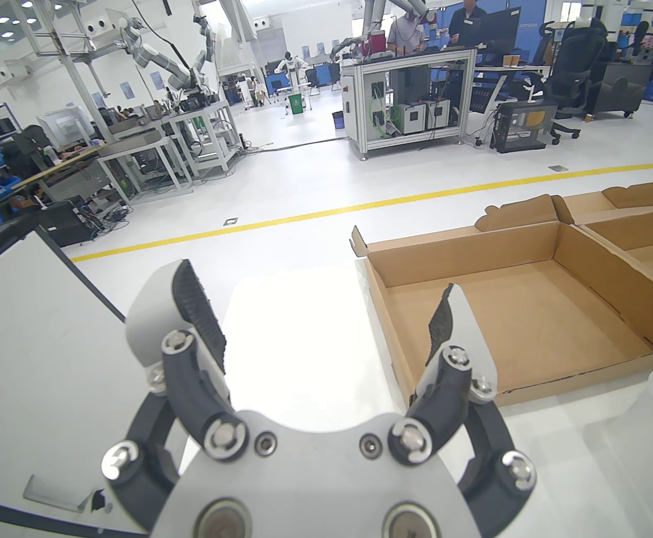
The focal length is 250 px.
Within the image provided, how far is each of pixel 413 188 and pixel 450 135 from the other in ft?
4.061

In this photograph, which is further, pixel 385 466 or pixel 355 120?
pixel 355 120

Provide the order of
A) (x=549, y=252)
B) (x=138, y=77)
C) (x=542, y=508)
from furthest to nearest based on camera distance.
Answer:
(x=138, y=77) > (x=549, y=252) > (x=542, y=508)

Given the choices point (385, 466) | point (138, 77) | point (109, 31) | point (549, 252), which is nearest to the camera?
point (385, 466)

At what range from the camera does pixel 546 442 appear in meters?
0.223

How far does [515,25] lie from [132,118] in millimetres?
4406

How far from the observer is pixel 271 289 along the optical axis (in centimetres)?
45.1

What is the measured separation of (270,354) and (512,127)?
324.6cm

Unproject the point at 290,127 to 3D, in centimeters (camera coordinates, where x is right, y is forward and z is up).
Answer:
(-68.7, 461.5, 267.5)

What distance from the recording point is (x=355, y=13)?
15.113 ft

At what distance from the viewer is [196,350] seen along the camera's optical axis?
0.078m

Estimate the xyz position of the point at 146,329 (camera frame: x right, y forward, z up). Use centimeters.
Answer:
(-6.3, 8.2, -2.1)

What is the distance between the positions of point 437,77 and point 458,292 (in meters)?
3.936

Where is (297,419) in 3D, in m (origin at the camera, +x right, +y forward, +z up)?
(-0.034, 0.278, -0.174)

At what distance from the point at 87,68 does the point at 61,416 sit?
5320 mm

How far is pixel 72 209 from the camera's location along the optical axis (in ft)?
7.591

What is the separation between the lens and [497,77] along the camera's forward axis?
2.590 metres

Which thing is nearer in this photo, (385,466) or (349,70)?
(385,466)

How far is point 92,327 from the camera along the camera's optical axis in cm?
43.1

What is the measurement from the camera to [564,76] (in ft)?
7.324

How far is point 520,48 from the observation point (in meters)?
2.379

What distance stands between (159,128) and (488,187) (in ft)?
12.440

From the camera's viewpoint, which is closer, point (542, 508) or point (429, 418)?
point (429, 418)
